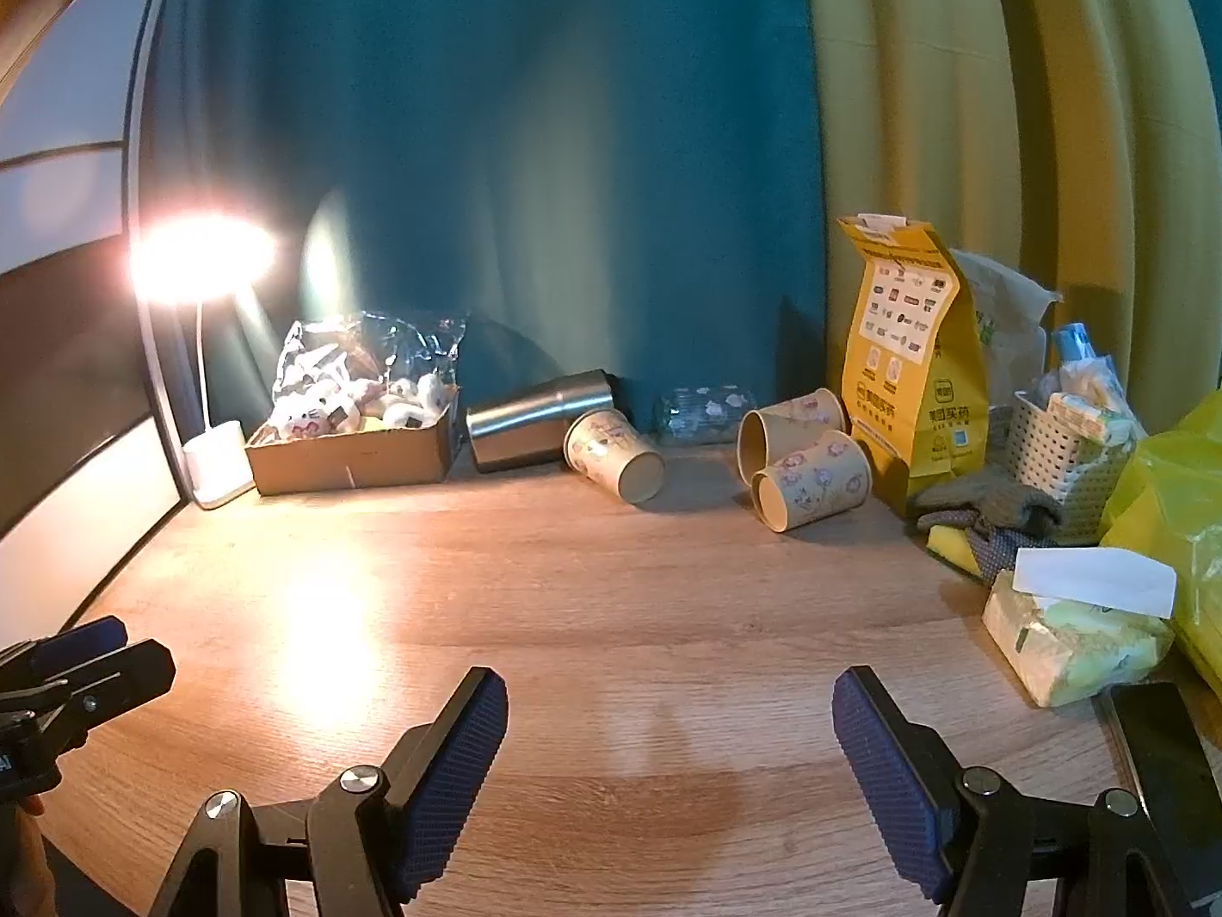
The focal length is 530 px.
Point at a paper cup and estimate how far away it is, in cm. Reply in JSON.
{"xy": [615, 455], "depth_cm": 45.3}
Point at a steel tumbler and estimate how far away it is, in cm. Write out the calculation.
Pixel: (540, 432)
Edge pixels: (471, 449), (612, 399)
Apparent span = sqrt((612 - 471)^2 + (449 - 399)^2) = 150 px
Actual span ≈ 15.2 cm
Distance = focal length * actual span / apparent span = 530 * 15.2 / 150 = 53.7 cm
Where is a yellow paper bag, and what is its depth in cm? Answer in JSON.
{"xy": [915, 381], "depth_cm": 38.9}
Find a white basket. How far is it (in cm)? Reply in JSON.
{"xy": [1065, 467], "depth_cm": 34.3}
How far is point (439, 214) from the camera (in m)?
0.465
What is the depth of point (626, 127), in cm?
43.1
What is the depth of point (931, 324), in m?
0.363
